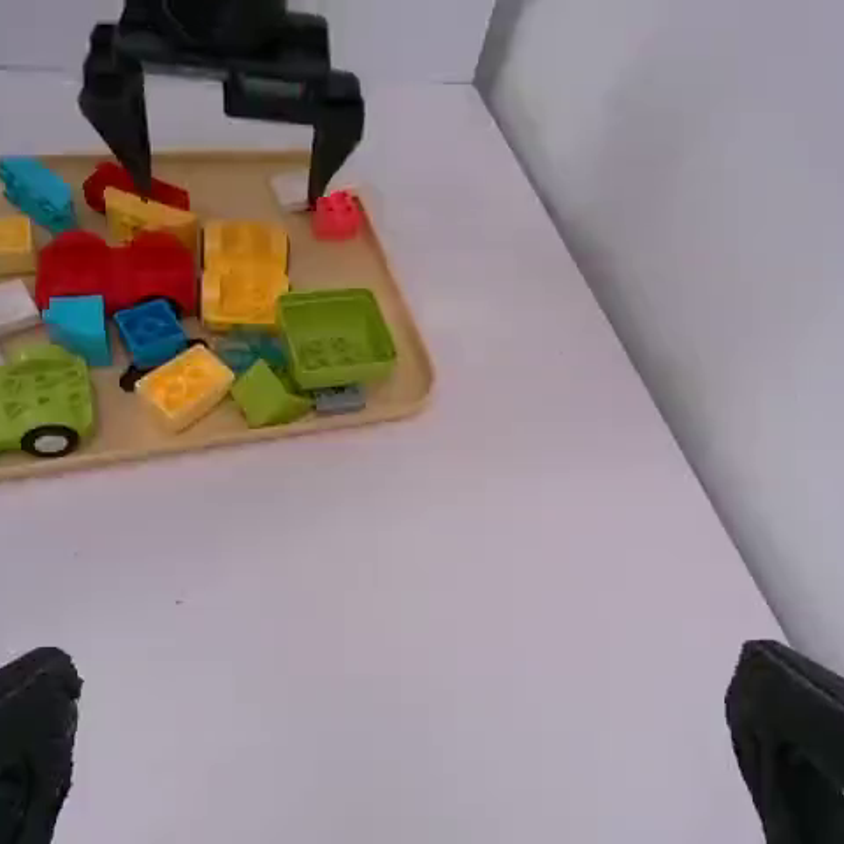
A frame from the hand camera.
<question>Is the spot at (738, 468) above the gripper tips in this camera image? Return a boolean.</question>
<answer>True.</answer>
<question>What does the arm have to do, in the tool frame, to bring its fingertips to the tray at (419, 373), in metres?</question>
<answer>The fingertips will meet the tray at (419, 373) after a gripper-frame move of 0.009 m to the right, 0.099 m down and 0.373 m forward.</answer>
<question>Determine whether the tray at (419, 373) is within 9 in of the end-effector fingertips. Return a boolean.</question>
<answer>false</answer>
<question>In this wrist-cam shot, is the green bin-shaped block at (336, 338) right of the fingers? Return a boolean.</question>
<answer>false</answer>
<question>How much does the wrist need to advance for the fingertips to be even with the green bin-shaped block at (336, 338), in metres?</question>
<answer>Around 0.350 m to go.</answer>
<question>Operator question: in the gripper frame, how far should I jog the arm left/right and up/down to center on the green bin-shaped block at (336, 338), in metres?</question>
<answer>Move the gripper 0.045 m to the left and 0.067 m down.</answer>
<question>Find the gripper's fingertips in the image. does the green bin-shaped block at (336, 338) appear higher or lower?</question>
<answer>In the image, the green bin-shaped block at (336, 338) appears higher than the gripper's fingertips.</answer>
